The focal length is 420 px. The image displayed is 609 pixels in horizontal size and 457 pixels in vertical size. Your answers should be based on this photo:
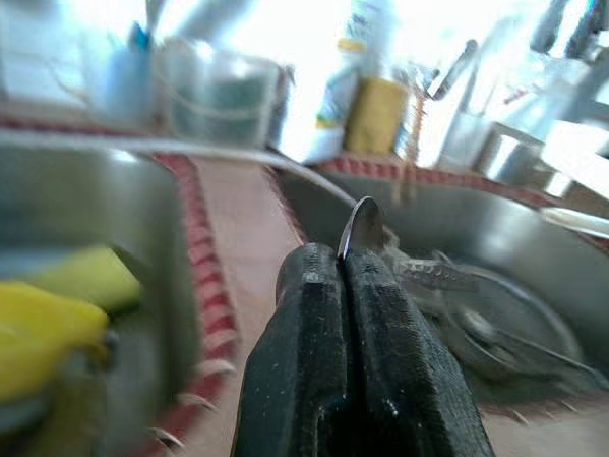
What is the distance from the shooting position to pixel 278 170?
0.426 m

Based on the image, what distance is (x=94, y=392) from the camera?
33.6 cm

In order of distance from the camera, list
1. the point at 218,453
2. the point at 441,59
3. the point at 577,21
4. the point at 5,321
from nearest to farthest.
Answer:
the point at 218,453, the point at 5,321, the point at 577,21, the point at 441,59

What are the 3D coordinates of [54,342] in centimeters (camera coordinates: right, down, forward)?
(-18.1, 8.3, 29.4)

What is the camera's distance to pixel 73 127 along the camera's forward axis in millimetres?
383

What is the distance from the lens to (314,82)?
40.5cm

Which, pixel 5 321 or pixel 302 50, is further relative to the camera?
pixel 302 50

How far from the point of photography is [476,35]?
45.3 centimetres

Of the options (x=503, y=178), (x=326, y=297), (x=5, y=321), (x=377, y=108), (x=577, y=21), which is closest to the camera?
(x=326, y=297)

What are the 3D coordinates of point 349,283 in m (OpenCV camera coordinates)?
(0.009, 0.011, 0.080)

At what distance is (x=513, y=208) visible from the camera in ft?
1.863

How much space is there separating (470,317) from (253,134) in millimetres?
343

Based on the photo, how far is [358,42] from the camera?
0.405 m

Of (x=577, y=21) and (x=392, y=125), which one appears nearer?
(x=577, y=21)

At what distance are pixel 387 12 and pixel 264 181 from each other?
10.59 inches

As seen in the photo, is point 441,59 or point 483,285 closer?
point 441,59

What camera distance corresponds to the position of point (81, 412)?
0.320 metres

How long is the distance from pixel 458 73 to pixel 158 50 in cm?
32.7

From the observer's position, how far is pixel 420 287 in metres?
0.524

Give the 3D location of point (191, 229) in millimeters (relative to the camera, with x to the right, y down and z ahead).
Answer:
(-81, 1, 296)

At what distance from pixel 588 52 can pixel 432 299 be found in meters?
0.300

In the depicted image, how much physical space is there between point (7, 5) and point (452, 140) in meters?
0.506

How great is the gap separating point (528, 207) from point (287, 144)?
0.354 metres
